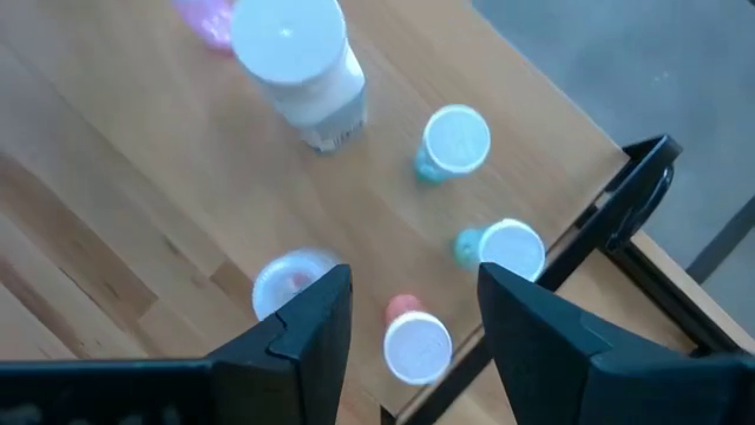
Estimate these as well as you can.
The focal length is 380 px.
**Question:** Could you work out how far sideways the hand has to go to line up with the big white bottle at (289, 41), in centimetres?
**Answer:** 4.2cm to the left

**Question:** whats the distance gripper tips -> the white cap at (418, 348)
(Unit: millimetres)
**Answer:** 48mm

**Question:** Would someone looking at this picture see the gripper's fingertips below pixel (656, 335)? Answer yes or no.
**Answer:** No

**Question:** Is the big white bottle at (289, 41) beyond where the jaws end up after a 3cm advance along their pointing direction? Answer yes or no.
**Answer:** Yes

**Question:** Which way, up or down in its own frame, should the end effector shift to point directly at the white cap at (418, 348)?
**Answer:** Down

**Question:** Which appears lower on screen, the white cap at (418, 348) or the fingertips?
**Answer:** The white cap at (418, 348)

